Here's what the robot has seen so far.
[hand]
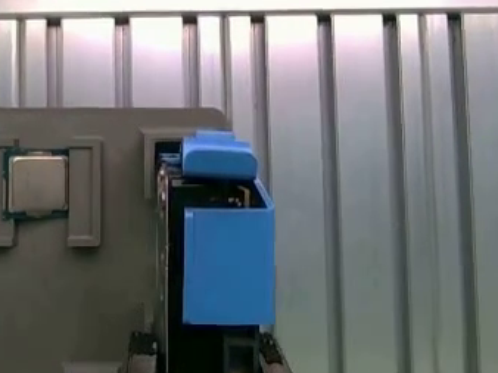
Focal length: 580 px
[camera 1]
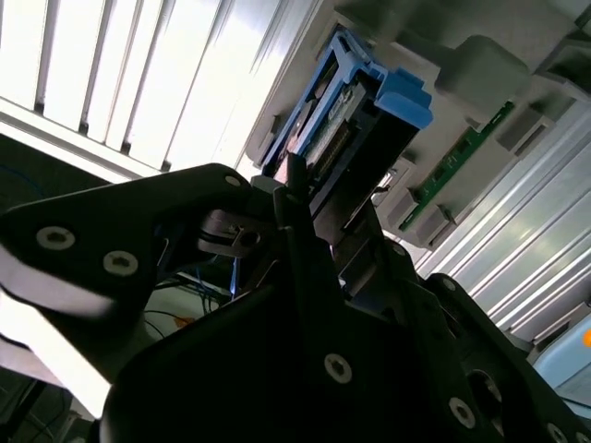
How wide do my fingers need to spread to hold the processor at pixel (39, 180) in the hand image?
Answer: 3.1 centimetres
